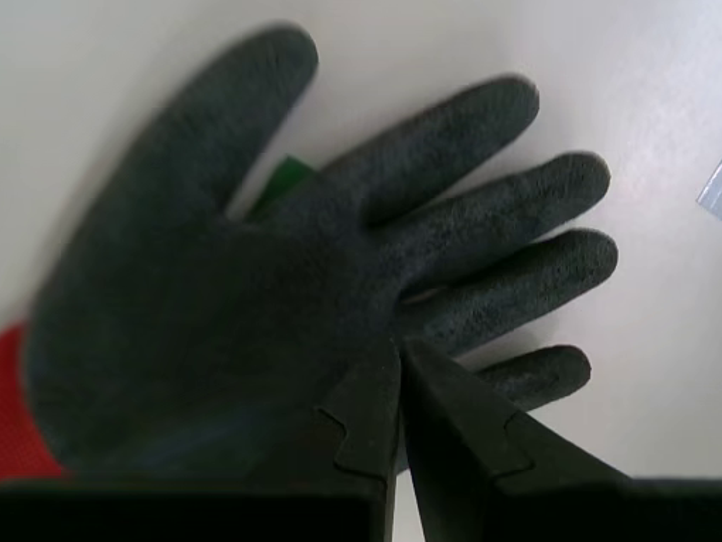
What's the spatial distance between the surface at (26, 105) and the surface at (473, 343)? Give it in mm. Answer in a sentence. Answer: I'd say 158 mm.
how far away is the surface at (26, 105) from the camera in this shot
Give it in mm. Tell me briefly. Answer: Somewhere near 165 mm.
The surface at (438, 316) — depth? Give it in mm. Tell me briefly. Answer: About 171 mm.
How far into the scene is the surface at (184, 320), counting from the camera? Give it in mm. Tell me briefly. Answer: Somewhere near 159 mm.
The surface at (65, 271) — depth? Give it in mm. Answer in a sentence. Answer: It's about 156 mm away.
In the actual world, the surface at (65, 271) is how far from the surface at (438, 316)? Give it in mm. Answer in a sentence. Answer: I'd say 111 mm.
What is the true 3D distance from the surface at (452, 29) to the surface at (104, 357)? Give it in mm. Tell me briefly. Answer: Around 149 mm.
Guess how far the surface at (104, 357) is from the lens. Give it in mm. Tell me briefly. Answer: Depth: 159 mm.
